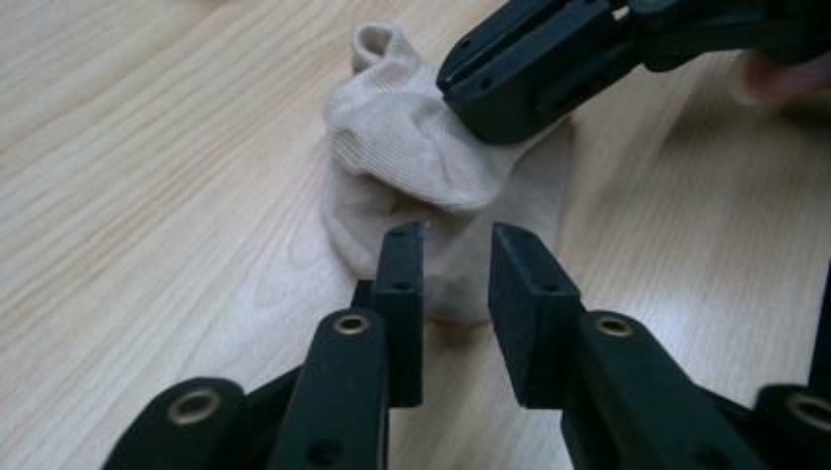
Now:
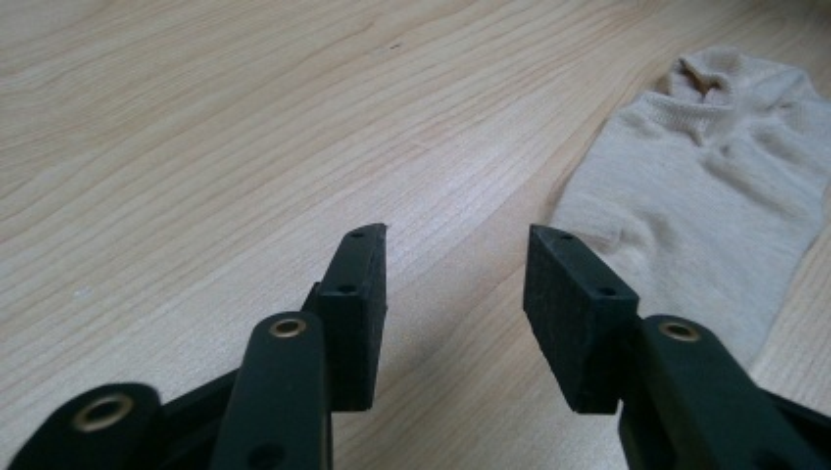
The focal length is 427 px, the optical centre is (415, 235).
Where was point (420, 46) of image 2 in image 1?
[32, 165]
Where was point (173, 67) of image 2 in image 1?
out of view
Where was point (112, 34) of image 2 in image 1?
out of view
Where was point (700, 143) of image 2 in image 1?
hidden
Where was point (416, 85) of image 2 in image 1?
[10, 235]
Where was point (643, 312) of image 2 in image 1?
on the gripper
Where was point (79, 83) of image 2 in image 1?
out of view
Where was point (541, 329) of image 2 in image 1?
on the gripper
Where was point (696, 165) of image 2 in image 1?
hidden
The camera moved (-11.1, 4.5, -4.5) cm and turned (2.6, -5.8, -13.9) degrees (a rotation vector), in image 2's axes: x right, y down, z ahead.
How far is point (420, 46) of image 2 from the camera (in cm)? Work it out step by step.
Same point in image 1: (32, 165)
Lens distortion: small
With the camera's turn undone = (32, 165) rotated by (-2.6, 5.8, 13.9) degrees = (129, 112)
Disparity in x = 129 − 420 = -291 px
Pixels from centre = 129 − 415 = -286 px
Depth = (focal length × move right − pixels from centre × move ahead) / disparity = (427 × (-11.1) − (-286) × (-4.5)) / (-291) = (-4739.7 − 1287) / (-291) = -6026.7 / (-291) = 20.7 cm
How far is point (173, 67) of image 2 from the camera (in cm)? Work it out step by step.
Same point in image 1: out of view, so can't triangulate
Depth ≈ 18.8 cm
